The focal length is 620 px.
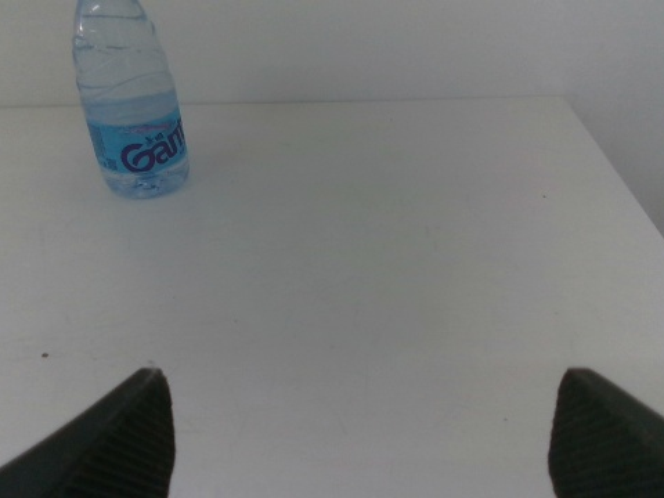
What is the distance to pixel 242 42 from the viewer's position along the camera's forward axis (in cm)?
58.8

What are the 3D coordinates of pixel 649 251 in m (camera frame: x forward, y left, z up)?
(0.407, -0.205, -0.001)

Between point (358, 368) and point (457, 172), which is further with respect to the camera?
point (457, 172)

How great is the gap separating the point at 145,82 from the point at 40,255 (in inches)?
5.37

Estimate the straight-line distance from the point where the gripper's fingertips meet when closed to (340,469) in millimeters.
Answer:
171

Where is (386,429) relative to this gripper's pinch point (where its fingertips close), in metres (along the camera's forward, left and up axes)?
(0.176, -0.020, -0.053)

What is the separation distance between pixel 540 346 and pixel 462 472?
9.4cm

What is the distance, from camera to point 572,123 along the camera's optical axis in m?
0.567

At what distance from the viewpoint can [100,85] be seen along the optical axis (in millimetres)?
427

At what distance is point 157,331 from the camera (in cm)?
34.9

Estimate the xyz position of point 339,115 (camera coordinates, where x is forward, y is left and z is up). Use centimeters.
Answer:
(58.9, -0.7, 12.6)

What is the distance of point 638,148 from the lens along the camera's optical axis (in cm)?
65.1

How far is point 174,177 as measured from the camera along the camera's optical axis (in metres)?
0.477

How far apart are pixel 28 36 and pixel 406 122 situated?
14.15 inches

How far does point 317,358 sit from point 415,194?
0.601ft

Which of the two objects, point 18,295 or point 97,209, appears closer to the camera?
point 18,295

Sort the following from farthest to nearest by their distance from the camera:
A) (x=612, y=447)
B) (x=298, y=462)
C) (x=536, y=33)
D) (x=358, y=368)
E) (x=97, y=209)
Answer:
1. (x=536, y=33)
2. (x=97, y=209)
3. (x=358, y=368)
4. (x=298, y=462)
5. (x=612, y=447)

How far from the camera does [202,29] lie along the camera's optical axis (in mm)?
581

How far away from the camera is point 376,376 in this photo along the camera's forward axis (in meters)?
0.321

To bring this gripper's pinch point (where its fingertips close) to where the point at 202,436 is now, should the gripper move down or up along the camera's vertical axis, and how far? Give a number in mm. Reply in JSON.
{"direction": "down", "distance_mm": 56}

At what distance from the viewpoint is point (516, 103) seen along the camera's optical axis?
0.605 meters

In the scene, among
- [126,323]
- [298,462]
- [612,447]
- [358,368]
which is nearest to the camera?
[612,447]

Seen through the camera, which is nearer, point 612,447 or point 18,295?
point 612,447

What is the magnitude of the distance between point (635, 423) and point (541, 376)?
0.238 m

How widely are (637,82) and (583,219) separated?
248 millimetres

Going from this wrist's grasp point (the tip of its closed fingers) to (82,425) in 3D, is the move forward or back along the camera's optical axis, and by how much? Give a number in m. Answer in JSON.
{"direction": "back", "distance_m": 0.026}

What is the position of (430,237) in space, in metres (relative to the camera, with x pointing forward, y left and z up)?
(0.421, -0.067, 0.008)
